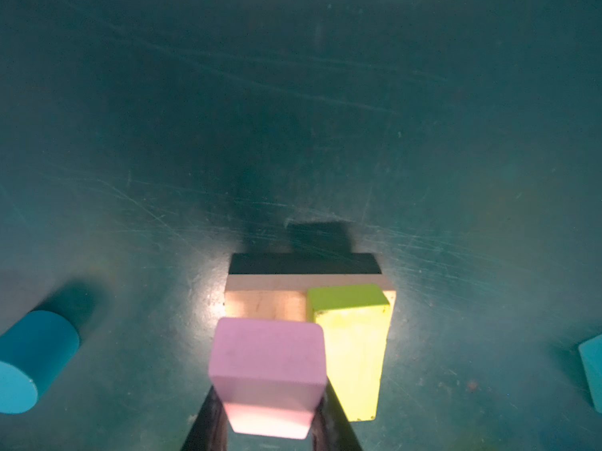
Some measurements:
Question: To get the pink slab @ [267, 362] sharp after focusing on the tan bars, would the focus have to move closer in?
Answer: Yes

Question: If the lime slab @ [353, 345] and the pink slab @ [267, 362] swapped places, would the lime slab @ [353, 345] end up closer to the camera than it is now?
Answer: Yes

